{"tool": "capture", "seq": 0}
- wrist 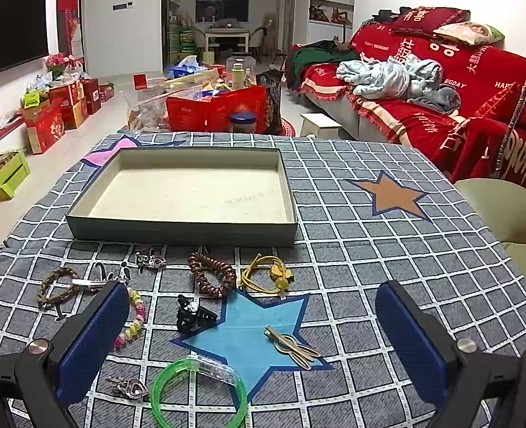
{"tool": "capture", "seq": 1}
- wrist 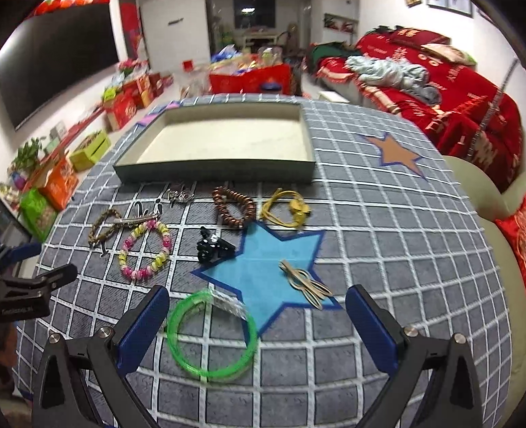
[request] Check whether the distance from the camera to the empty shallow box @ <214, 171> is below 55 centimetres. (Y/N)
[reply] Y
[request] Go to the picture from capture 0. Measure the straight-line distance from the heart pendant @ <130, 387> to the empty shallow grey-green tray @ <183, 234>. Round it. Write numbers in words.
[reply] eighteen centimetres
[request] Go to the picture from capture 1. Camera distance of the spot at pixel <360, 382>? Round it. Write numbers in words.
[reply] twelve centimetres
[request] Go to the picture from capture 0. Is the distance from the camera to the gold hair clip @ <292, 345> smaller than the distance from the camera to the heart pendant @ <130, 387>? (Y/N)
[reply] N
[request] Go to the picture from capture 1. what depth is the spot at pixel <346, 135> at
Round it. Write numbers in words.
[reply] thirty-six centimetres
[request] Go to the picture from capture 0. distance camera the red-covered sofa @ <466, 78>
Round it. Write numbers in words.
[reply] one hundred thirty-two centimetres
